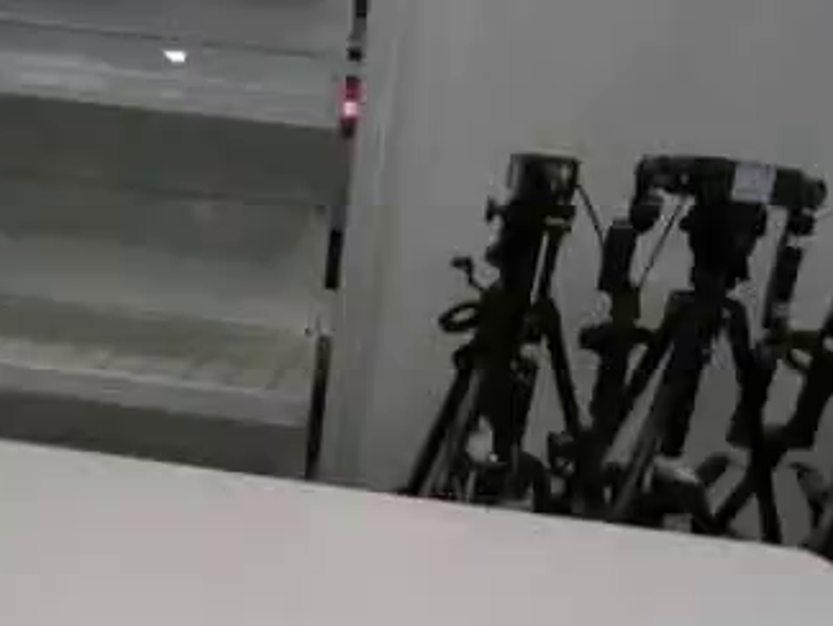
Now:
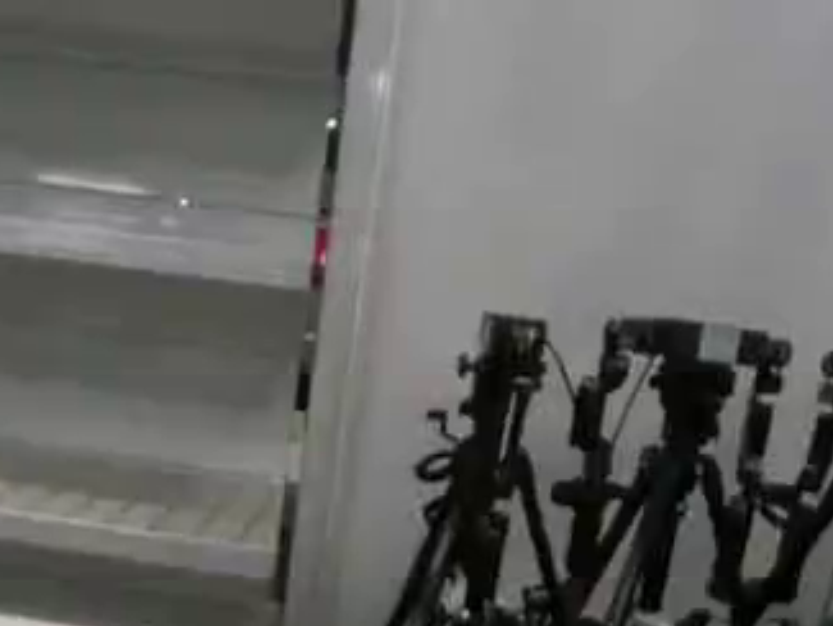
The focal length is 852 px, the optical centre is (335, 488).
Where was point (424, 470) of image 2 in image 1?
[448, 322]
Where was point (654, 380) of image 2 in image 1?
[684, 223]
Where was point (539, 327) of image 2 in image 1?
[572, 165]
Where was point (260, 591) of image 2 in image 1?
[293, 438]
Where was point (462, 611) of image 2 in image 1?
[489, 457]
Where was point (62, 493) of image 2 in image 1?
[90, 348]
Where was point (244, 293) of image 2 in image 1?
[263, 139]
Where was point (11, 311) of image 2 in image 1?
[23, 163]
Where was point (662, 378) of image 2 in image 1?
[692, 221]
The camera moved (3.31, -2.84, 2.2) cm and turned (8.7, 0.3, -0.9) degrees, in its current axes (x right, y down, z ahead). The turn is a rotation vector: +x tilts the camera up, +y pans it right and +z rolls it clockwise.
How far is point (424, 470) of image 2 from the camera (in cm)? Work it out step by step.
Same point in image 1: (448, 322)
Lens distortion: small
Corrected for the turn = (448, 322) rotated by (-8.7, -0.3, 0.9) degrees = (443, 455)
Shift in x = 443 − 424 = 19 px
Pixels from centre = 443 − 335 = 108 px
Depth = (focal length × move right − pixels from centre × move ahead) / shift = (852 × 3.31 − 108 × 2.2) / 19 = (2820.12 − 237.6) / 19 = 2582.52 / 19 = 135.9 cm
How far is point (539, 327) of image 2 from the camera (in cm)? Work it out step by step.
Same point in image 1: (572, 165)
Lens distortion: small
Corrected for the turn = (572, 165) rotated by (-8.7, -0.3, 0.9) degrees = (561, 310)
Shift in x = 561 − 539 = 22 px
Pixels from centre = 561 − 335 = 226 px
Depth = (focal length × move right − pixels from centre × move ahead) / shift = (852 × 3.31 − 226 × 2.2) / 22 = (2820.12 − 497.2) / 22 = 2322.92 / 22 = 105.6 cm
